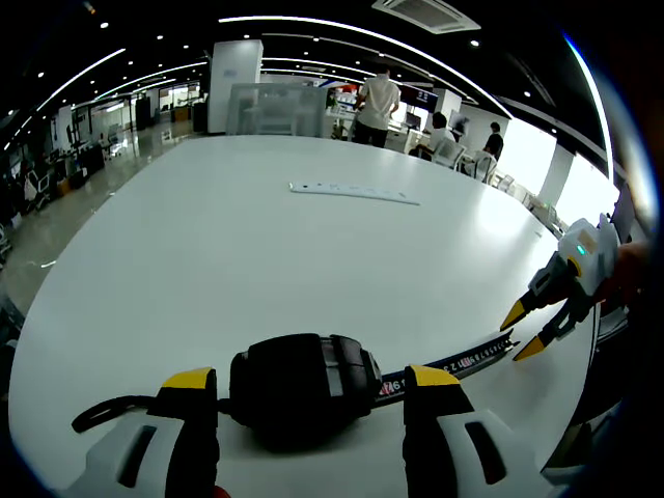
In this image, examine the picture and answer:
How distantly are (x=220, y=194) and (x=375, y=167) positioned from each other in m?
0.46

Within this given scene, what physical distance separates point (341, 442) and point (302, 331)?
103 millimetres

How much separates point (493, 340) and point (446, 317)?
0.234 ft

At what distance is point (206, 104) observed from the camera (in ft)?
11.56

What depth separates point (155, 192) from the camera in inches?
13.26

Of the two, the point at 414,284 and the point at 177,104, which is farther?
the point at 177,104

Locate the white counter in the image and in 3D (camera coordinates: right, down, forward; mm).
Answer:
(259, 249), at (-74, -15, 261)

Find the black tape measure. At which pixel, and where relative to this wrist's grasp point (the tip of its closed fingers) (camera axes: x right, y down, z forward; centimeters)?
[301,399], offset (-1.1, -0.6, -4.4)

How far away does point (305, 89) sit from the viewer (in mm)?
824

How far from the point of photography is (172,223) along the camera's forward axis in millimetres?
273

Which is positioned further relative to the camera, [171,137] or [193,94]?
[193,94]

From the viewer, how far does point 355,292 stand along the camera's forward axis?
23.5 cm

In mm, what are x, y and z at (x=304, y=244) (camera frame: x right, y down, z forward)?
(-21, -23, 281)

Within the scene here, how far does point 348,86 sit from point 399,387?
6.98 meters

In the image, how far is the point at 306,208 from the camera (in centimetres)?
35.2

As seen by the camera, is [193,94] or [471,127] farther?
[471,127]

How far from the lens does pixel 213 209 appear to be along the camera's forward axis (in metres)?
0.31

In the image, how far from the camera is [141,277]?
0.19 metres

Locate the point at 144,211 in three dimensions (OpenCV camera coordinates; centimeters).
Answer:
(-30.6, -8.9, 28.7)
